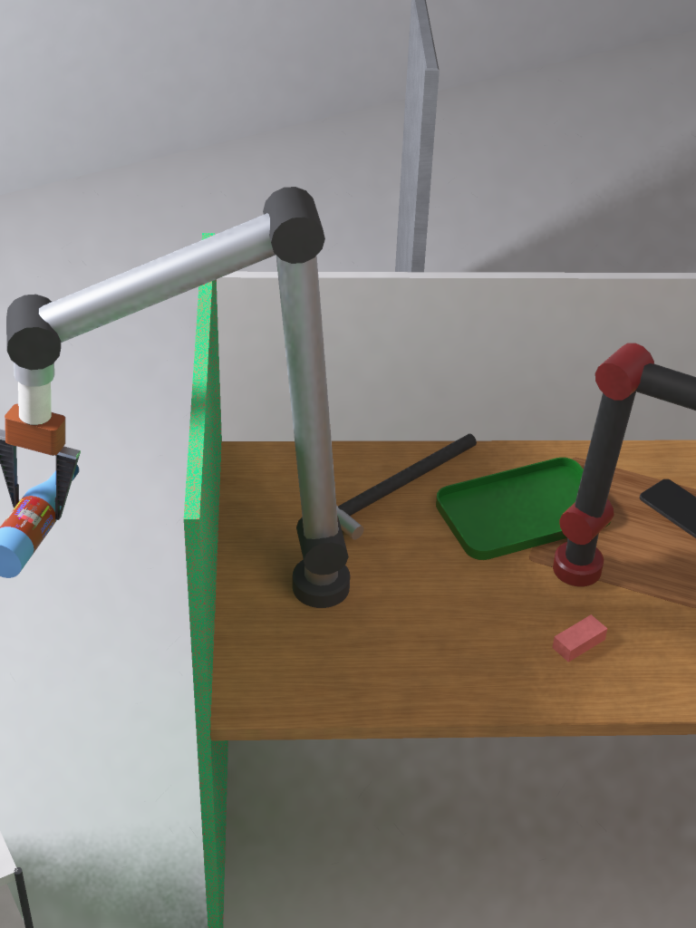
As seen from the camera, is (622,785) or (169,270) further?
(622,785)

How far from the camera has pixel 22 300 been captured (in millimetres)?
1953

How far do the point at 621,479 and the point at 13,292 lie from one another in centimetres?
212.0

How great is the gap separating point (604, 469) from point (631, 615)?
26.3 cm

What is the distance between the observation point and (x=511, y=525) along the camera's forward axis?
8.132 ft

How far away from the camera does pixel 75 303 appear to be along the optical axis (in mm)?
1921

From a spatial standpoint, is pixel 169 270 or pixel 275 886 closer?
pixel 169 270

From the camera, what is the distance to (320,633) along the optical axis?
2286 mm

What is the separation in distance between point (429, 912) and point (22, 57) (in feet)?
9.048

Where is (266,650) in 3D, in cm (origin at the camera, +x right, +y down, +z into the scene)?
(-12.4, 28.5, 225.6)

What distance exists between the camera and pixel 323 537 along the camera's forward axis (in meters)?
2.247

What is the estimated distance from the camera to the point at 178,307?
4051 mm

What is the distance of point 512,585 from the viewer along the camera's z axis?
2.376 metres

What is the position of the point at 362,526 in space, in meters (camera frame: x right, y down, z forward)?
(0.025, 0.104, 2.440)

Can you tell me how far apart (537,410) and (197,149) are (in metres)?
2.114

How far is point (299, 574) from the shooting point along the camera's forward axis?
2.332 meters

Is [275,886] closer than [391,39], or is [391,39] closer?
[275,886]
